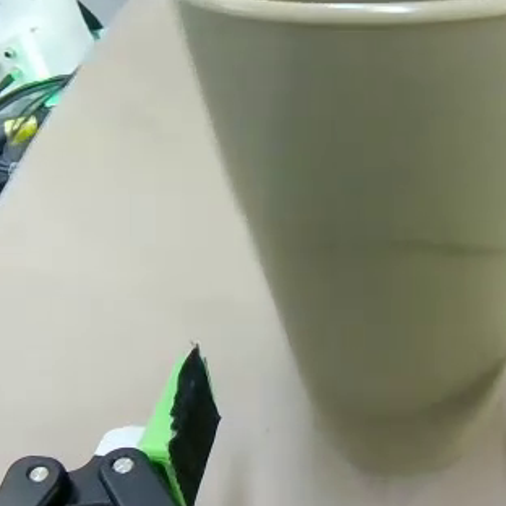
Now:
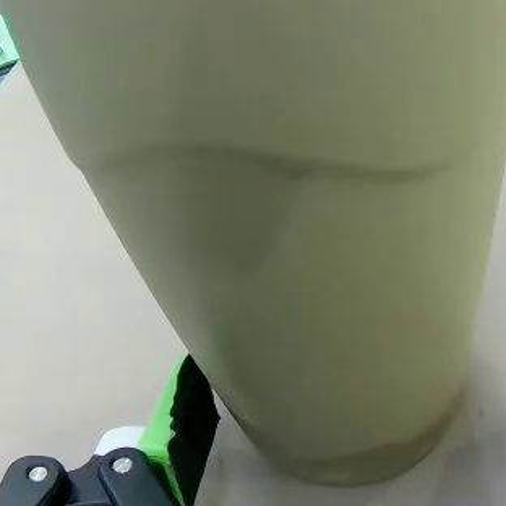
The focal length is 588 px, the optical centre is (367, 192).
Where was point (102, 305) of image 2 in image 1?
[205, 318]
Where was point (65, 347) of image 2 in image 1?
[175, 356]
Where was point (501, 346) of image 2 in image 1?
out of view
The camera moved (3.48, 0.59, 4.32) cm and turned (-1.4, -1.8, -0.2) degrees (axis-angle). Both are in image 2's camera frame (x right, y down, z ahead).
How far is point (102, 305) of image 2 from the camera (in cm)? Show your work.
In image 1: (205, 318)
Lens distortion: too large to triangulate
Depth by eye ~ 19.5 cm
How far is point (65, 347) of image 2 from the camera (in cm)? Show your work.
In image 1: (175, 356)
Lens distortion: too large to triangulate
Depth by eye ~ 18.1 cm
